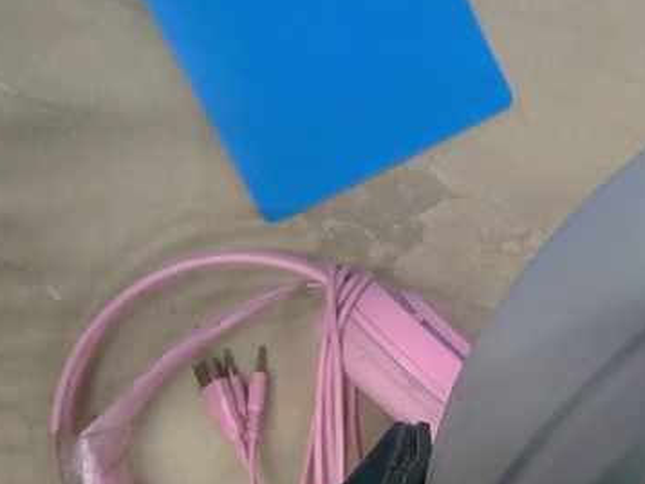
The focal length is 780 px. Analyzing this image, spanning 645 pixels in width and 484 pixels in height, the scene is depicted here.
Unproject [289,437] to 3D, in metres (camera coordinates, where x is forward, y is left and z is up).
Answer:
(0.420, 0.016, -0.104)

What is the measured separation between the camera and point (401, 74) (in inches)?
17.27

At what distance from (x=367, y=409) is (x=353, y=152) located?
148 mm

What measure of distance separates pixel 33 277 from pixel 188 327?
7.3 cm

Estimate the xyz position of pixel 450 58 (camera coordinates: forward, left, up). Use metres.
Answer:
(0.444, -0.073, 0.104)

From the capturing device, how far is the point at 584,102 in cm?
46.0

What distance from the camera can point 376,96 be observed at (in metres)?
0.44

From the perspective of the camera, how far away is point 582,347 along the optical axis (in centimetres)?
7.0

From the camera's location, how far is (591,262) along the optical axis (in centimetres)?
7.6

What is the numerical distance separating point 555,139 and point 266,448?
0.795 feet

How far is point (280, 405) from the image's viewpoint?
421mm

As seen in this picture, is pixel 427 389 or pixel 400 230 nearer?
pixel 427 389

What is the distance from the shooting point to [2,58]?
41.5 centimetres

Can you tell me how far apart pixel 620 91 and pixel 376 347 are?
9.76 inches

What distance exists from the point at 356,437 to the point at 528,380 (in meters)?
0.28

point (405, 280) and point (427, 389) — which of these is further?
point (405, 280)

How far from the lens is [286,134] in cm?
42.7

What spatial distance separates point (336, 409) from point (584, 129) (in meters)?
0.24

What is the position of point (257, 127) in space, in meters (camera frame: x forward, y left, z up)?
(0.425, 0.031, 0.058)

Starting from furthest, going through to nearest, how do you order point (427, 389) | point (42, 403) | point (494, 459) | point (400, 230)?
point (400, 230) → point (42, 403) → point (427, 389) → point (494, 459)

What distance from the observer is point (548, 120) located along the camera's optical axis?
45.5 cm

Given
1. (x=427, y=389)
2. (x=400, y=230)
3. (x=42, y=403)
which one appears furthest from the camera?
(x=400, y=230)

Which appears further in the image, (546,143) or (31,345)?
(546,143)
